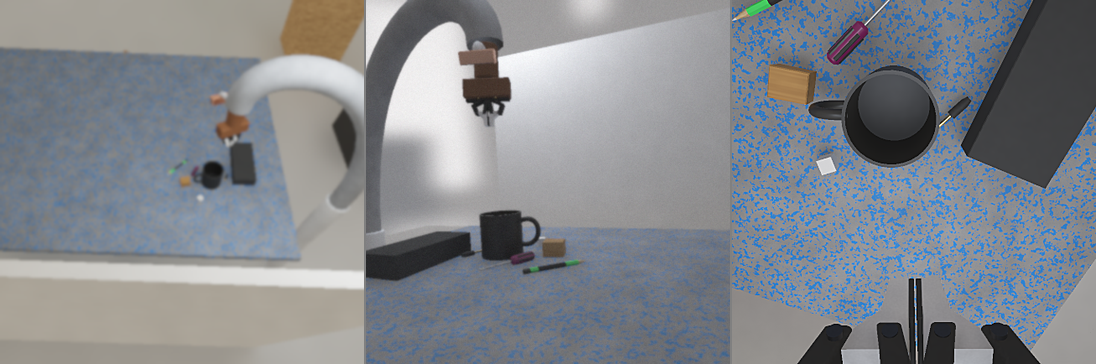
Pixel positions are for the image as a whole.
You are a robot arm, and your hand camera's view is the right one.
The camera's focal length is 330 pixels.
Tool tip moves 120 mm along its heading. Still short of the box near (1058,68) afterwards? True or false?

true

Tell me the sideways distance I'd have to cover to line up with the box near (1058,68). Use millimetres.

For the box near (1058,68): 133 mm to the right.

Up or down in the image to point at the box near (1058,68)?

Up, in the camera frame.

How long is a straight line from the fingertips to the screwdriver? Use millimetres.

Around 267 mm to the screwdriver.

how far is the hand from the block near (827,163) at the finger tips
Use millimetres.

Estimated at 259 mm.

